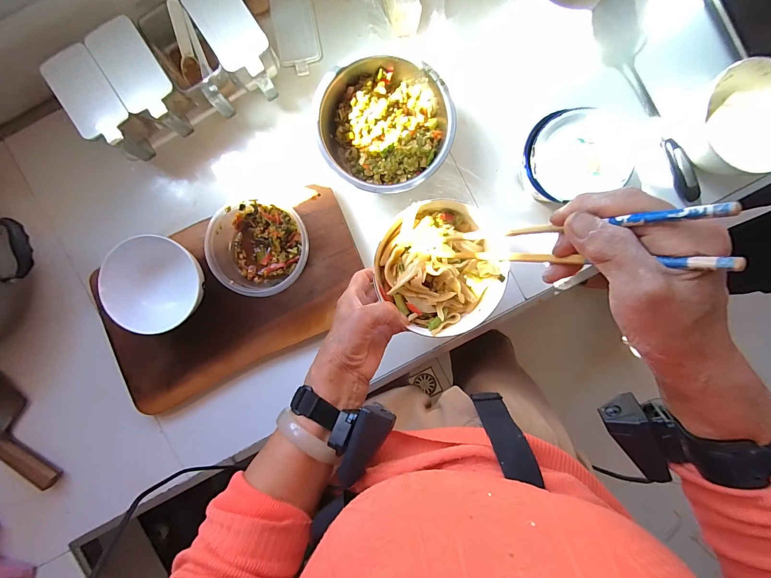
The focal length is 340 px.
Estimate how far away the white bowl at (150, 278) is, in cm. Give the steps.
Edges: (97, 284), (203, 284)
True size: about 14.6 cm
Size in the image = 203 - 97 = 106 px
Distance = focal length * true size / size in the image = 340 * 14.6 / 106 = 46.8 cm
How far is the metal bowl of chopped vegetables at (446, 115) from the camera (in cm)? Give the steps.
Edges: (316, 124), (456, 124)
True size: about 19.9 cm
Size in the image = 456 - 316 = 140 px
Distance = focal length * true size / size in the image = 340 * 19.9 / 140 = 48.3 cm
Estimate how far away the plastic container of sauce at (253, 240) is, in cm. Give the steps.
Edges: (203, 247), (309, 247)
True size: about 14.8 cm
Size in the image = 309 - 203 = 106 px
Distance = focal length * true size / size in the image = 340 * 14.8 / 106 = 47.5 cm
